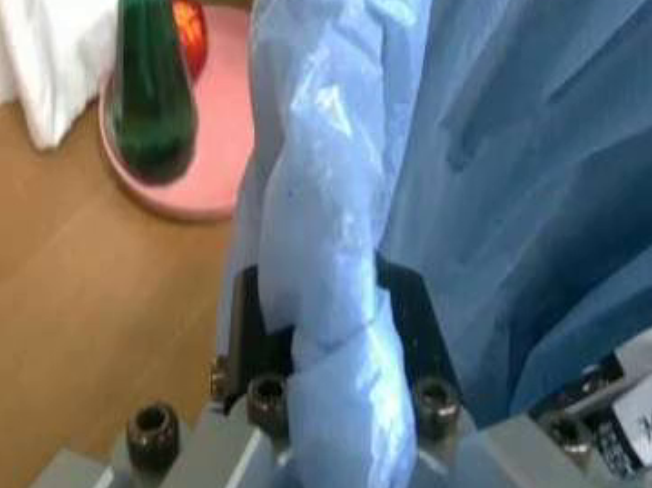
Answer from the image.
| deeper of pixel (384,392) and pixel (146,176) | pixel (146,176) |
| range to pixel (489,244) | 22 centimeters |
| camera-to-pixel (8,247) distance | 51 centimeters |
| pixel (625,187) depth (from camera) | 21 centimeters |
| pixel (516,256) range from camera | 22 centimeters |
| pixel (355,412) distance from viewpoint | 9 centimeters |
